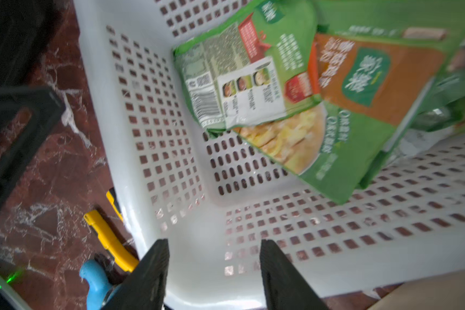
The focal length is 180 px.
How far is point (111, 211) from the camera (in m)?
0.248
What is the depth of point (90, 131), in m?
0.255
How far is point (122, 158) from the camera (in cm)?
13.0
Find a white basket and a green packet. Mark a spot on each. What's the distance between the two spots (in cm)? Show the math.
White basket: at (202, 192), depth ≈ 20.7 cm
Green packet: at (242, 66), depth ≈ 19.7 cm
Offset in the image plane ≈ 13.7 cm
Depth offset = 20.7 - 19.7 = 1.0 cm
Total distance = √(offset in the image plane² + depth offset²) = √(13.7² + 1.0²) = 13.7 cm
